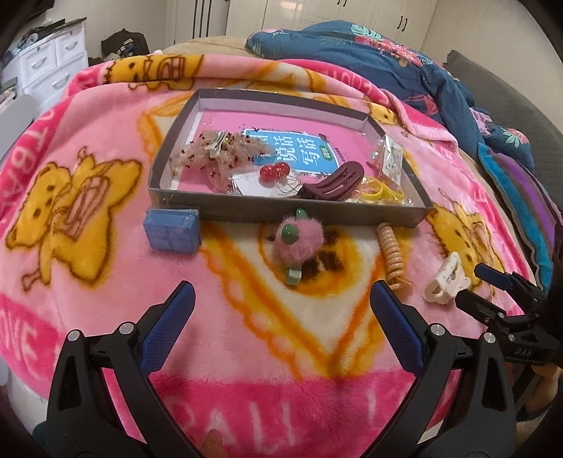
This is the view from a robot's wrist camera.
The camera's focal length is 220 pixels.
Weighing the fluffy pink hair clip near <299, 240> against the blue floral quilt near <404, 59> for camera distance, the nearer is the fluffy pink hair clip.
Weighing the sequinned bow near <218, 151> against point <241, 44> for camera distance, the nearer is the sequinned bow near <218, 151>.
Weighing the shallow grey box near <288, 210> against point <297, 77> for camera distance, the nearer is the shallow grey box near <288, 210>.
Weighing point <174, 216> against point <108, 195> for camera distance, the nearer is point <174, 216>.
